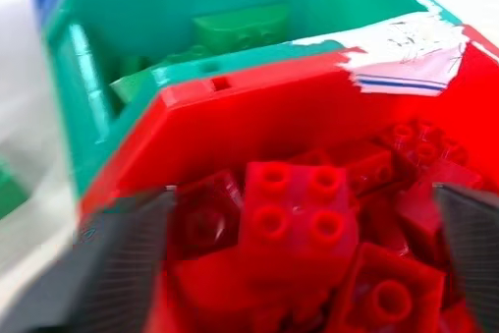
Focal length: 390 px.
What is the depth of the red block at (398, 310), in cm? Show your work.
True size ≈ 2.9 cm
Opposite edges: (339, 287), (438, 325)
Size in pixels = sqrt((438 - 339)^2 + (325 - 287)^2) = 106 px
Depth = focal length * true size / size in pixels = 390 * 2.9 / 106 = 10.7 cm
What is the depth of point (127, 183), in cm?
11.8
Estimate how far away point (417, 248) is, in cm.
13.8
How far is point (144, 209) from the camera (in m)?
0.082
